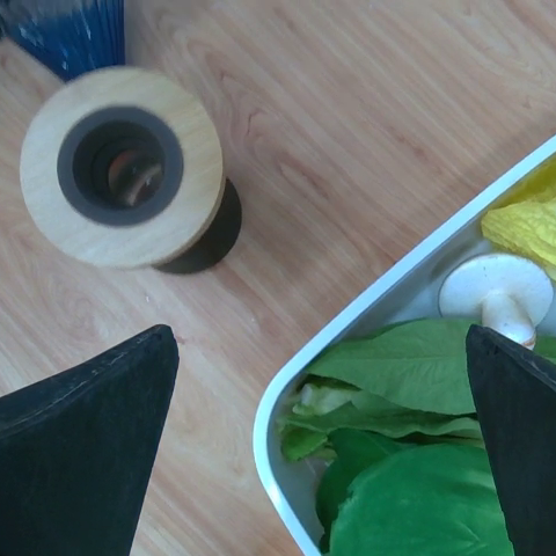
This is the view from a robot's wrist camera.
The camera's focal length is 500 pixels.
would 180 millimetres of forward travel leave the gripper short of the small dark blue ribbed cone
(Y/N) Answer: Y
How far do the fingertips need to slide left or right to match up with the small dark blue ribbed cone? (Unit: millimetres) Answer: 173 millimetres to the left or so.
